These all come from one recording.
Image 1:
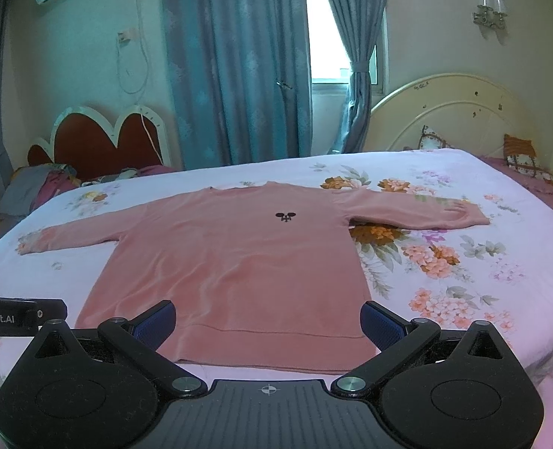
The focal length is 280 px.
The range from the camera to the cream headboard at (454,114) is 159.1 cm.
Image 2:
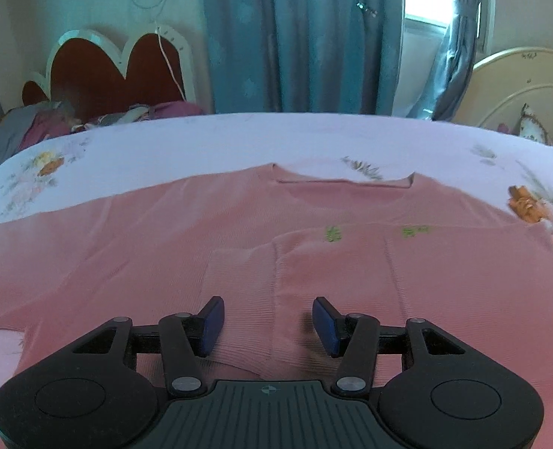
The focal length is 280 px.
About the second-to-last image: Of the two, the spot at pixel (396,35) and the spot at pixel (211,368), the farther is the spot at pixel (396,35).
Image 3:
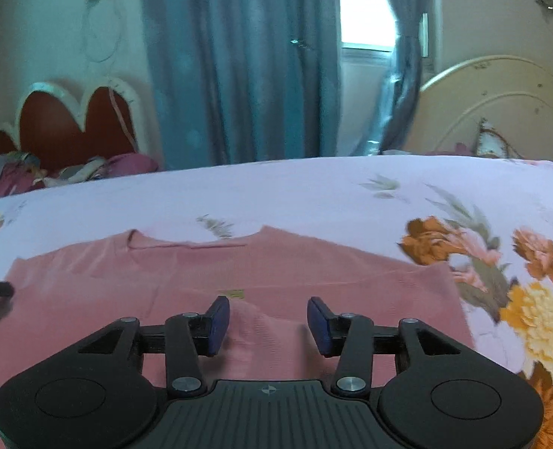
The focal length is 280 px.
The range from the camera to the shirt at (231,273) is 24.9 cm.
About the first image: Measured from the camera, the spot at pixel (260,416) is 4.6 cm away.
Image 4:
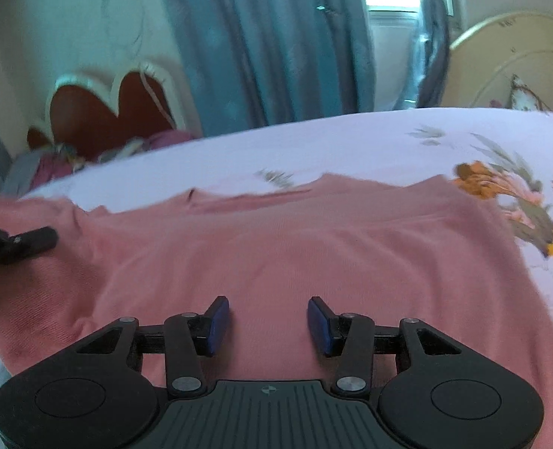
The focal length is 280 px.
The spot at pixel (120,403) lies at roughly 4.3 cm from the camera.
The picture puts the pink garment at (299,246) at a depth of 19.0 cm.
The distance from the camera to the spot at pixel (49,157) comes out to 119.7 cm.
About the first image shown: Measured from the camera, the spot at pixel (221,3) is 123.4 cm away.
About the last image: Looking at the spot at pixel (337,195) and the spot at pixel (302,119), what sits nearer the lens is the spot at pixel (337,195).
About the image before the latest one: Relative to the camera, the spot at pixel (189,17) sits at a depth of 89.3 cm.
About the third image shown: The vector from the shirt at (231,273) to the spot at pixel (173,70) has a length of 112.9 cm.
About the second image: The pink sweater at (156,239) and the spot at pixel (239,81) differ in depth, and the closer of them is the pink sweater at (156,239).
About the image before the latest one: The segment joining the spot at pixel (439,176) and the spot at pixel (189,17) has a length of 112.5 cm.
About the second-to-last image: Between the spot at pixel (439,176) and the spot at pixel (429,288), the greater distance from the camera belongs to the spot at pixel (439,176).
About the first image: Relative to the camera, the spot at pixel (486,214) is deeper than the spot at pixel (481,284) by 19.1 cm.
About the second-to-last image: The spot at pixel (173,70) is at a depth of 102.3 cm.
